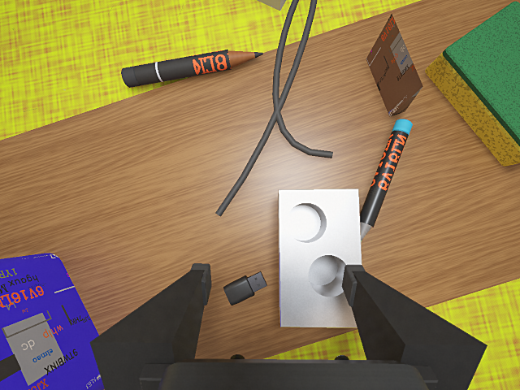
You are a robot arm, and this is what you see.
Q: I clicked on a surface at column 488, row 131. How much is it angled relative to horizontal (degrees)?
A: 90
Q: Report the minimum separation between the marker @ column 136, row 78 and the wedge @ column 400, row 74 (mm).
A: 88
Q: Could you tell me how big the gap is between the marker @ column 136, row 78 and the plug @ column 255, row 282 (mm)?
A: 171
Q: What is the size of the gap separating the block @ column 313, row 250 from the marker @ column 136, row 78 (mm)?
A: 115
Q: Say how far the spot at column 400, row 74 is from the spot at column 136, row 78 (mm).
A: 208
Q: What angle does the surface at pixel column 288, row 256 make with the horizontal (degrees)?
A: 0
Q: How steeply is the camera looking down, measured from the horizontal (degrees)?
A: 84
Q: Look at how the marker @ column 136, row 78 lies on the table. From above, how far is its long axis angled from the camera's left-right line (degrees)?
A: 9
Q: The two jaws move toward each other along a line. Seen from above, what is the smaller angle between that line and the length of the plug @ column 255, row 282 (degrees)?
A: 26
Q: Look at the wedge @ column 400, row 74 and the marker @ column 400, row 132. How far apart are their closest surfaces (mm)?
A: 6
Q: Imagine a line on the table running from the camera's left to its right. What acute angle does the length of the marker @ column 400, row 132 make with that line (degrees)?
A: 67
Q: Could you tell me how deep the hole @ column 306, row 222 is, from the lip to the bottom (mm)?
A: 26
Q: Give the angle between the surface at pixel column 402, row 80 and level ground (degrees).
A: 90
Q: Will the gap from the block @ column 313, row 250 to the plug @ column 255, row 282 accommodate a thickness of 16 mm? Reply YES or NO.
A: NO
